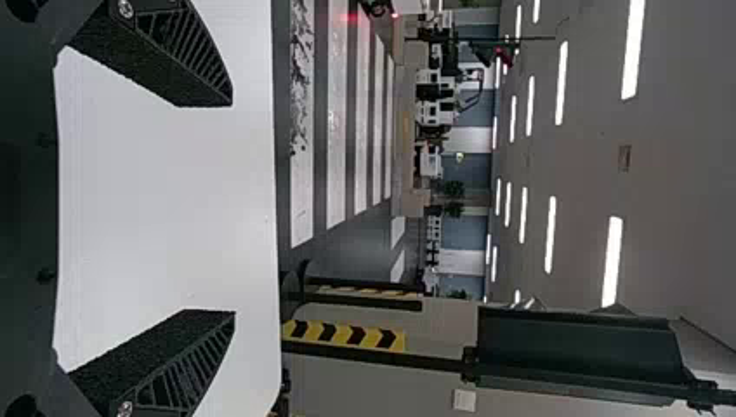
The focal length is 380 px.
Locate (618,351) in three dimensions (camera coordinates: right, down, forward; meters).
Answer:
(0.926, 0.549, 1.414)

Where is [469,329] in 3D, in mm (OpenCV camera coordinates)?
(621, 795, 2445)

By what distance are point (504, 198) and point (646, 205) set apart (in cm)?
717.6

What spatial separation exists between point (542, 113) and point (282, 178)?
6157 mm

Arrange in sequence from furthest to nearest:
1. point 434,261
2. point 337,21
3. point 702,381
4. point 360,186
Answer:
point 434,261
point 360,186
point 337,21
point 702,381

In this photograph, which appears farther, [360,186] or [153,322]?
[360,186]

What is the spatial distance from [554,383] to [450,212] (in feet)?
33.979

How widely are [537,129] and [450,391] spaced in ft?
21.027

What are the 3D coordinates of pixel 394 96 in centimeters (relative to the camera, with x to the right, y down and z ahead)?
(35.7, -188.0, 641.8)

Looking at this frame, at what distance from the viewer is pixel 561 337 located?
4.788 feet

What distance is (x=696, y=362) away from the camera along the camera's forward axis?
2.043 metres

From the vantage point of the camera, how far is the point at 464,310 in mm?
2766

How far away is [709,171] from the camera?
96.27 inches

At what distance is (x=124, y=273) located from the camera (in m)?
0.338

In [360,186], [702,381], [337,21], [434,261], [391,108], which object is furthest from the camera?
[434,261]

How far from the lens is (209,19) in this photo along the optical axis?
0.432 meters

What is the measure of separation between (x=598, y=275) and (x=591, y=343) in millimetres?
3155

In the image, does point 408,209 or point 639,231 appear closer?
point 639,231

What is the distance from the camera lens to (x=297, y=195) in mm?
2596

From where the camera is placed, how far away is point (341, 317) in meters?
2.539

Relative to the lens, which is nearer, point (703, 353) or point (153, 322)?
point (153, 322)

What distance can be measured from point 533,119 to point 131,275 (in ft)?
27.627

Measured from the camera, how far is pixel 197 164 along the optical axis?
427mm
